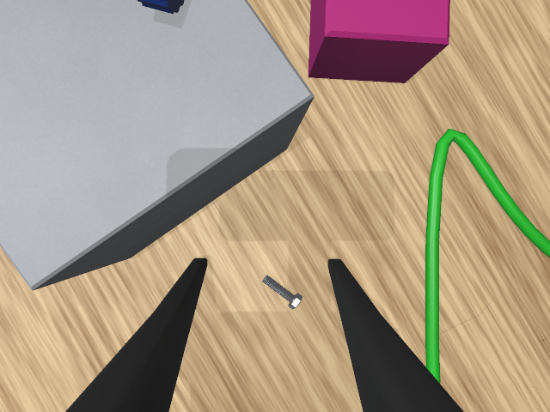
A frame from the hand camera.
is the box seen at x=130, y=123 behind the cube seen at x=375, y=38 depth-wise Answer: Nope
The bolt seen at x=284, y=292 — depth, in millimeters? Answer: 176 millimeters
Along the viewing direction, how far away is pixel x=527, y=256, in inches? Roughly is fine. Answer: 7 inches
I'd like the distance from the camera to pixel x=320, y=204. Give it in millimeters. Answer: 182 millimeters
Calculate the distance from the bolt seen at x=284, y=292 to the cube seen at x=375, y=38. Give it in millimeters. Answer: 106 millimeters
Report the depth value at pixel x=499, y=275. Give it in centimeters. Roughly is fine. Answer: 19 centimeters
